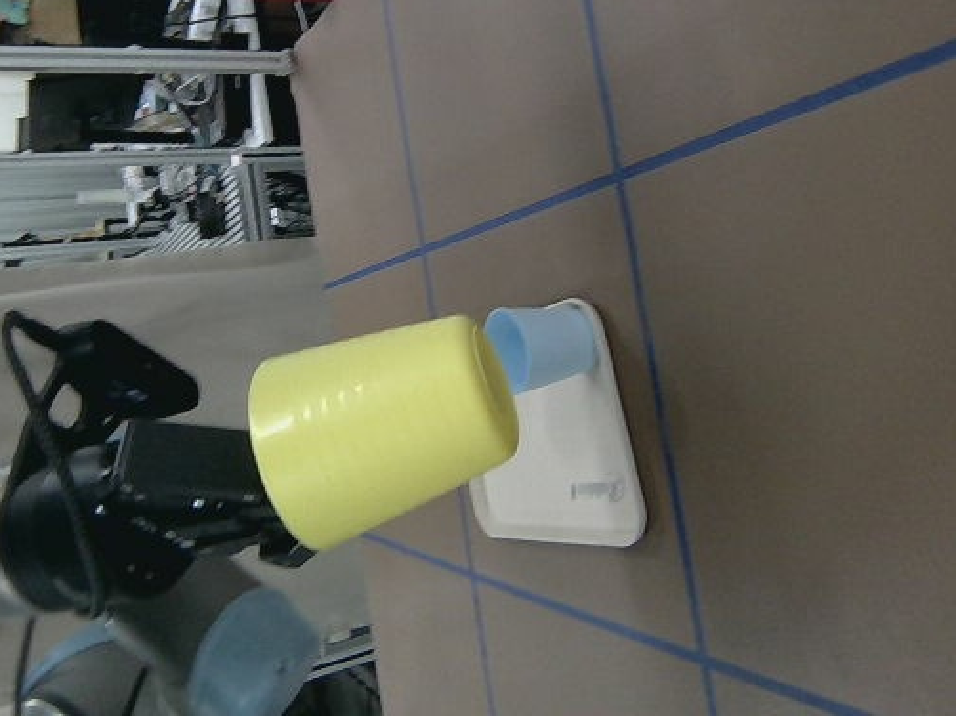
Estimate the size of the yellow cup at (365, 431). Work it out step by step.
True size ≈ 11.1 cm
Opposite edges: (258, 467), (506, 384)
Size in pixels = sqrt((506 - 258)^2 + (467 - 384)^2) = 262 px
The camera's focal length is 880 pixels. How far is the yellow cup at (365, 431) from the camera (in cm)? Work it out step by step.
Depth = focal length * true size / size in pixels = 880 * 11.1 / 262 = 37.3 cm
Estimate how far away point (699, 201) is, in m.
0.661
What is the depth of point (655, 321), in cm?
71.8
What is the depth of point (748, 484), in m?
0.641
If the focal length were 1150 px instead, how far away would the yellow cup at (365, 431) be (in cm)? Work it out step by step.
Depth = focal length * true size / size in pixels = 1150 * 11.1 / 262 = 48.7 cm
